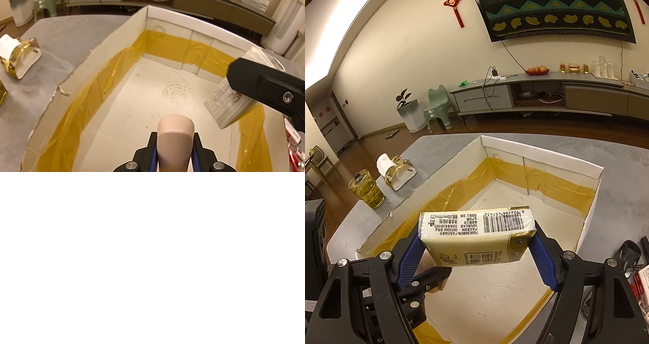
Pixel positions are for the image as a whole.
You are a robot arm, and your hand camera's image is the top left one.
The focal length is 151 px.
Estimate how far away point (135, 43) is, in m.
0.245
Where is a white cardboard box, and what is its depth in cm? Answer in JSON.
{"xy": [165, 17], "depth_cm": 23.3}
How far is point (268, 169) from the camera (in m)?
0.124
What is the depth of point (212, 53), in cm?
26.6
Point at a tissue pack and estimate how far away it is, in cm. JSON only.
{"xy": [233, 104], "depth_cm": 8.7}
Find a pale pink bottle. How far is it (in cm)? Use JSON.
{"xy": [175, 151], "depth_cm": 9.5}
